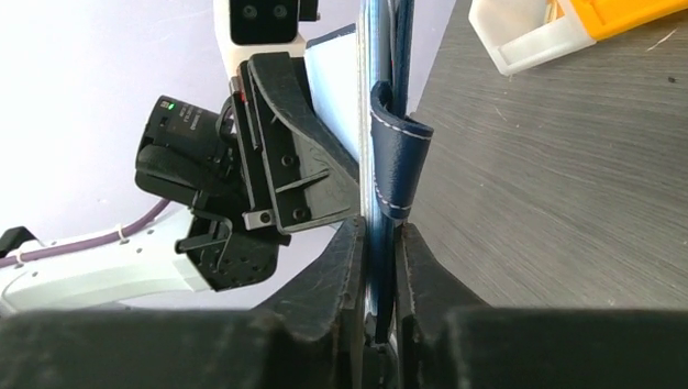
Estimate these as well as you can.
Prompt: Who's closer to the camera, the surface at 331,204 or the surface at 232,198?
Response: the surface at 331,204

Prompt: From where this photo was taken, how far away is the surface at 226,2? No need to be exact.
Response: roughly 270 millimetres

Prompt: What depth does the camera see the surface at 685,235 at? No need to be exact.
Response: roughly 258 millimetres

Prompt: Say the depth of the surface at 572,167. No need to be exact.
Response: roughly 363 millimetres

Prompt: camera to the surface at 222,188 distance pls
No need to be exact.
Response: roughly 363 millimetres

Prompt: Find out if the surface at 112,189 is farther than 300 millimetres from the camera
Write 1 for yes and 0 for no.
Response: 1

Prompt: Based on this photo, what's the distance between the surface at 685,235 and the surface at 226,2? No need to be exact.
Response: roughly 296 millimetres

